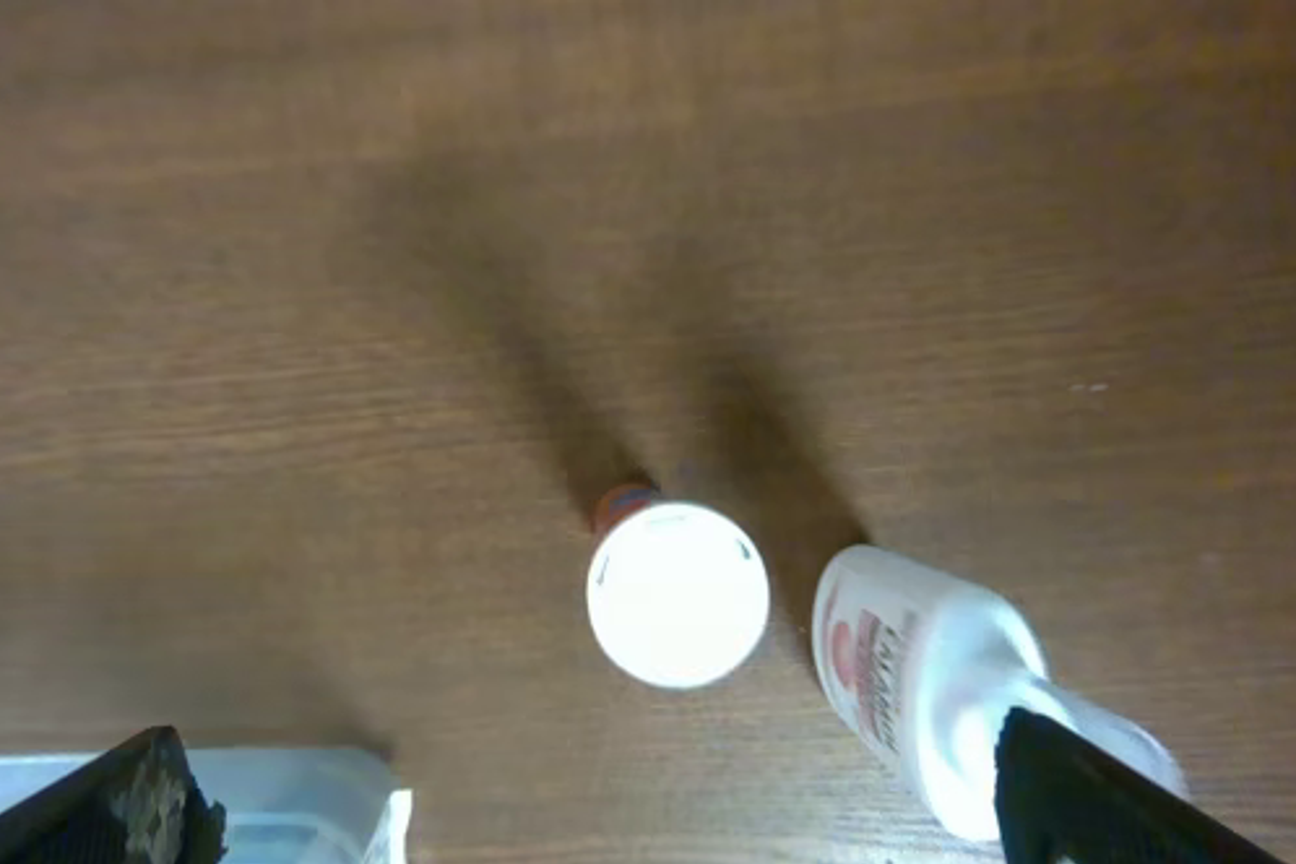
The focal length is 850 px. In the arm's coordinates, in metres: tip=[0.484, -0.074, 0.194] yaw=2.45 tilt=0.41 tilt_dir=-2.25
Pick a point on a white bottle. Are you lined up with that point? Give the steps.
White bottle: pixel (927, 651)
Spot straight below the gripper: (565, 556)
Gap right in the picture ≈ 0.087 m
Gap up in the picture ≈ -0.011 m
Picture right, in the arm's axes = (cos(yaw), sin(yaw)) = (cos(2.45), sin(2.45)) = (-0.770, 0.638)
Picture up, in the arm's axes = (-sin(yaw), cos(yaw)) = (-0.638, -0.770)
Move = gap right * picture right + gap up * picture up = 0.087 * (-0.770, 0.638) + (-0.011) * (-0.638, -0.770) = (-0.060, 0.064) m
Target = tip + move = (0.484, -0.074) + (-0.060, 0.064) = (0.424, -0.010) m
Length of the move = sqrt((-0.060)^2 + 0.064^2) = 0.088 m
Lined up (within 0.02 m)? 0.088 >= 0.02, so no
